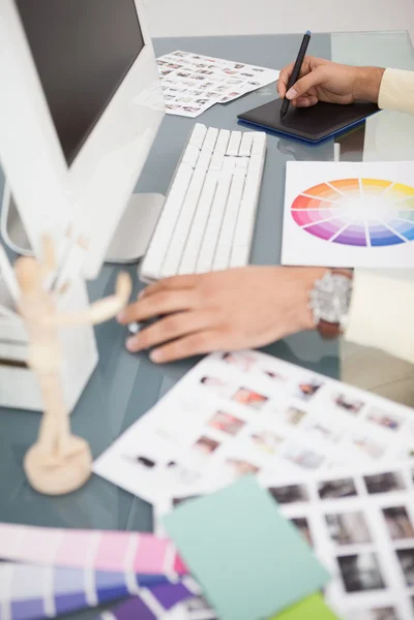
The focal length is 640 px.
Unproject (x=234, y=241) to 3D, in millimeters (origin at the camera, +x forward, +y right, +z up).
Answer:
(927, 40, 100)

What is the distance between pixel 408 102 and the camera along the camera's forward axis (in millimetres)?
1368

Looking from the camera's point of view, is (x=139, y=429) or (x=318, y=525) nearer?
(x=318, y=525)

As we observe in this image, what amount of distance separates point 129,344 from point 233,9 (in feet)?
10.1

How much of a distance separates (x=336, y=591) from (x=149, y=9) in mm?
3496

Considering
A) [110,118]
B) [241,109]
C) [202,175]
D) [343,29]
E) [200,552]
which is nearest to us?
[200,552]

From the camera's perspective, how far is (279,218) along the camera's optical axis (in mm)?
1037

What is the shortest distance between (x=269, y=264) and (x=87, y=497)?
0.45 m

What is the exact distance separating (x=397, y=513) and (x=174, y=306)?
35 centimetres

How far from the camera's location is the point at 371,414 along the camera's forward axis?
2.21 feet

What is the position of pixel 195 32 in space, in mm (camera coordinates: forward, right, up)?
(3379, -63, 1467)

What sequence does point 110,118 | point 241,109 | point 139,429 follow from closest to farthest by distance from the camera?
point 139,429, point 110,118, point 241,109

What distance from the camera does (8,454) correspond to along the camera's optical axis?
2.20 feet

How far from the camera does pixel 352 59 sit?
167cm

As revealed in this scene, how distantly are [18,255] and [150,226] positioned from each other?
7.9 inches

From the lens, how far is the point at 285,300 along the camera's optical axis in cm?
79

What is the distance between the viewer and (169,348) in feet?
2.48

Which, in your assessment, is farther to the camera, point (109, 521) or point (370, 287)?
point (370, 287)

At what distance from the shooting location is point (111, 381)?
0.75 meters

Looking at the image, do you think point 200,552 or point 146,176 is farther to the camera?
point 146,176

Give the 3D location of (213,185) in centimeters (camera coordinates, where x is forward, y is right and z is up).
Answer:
(107, 1, 21)

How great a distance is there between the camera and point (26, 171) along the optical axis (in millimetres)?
667

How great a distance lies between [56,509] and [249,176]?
0.69m
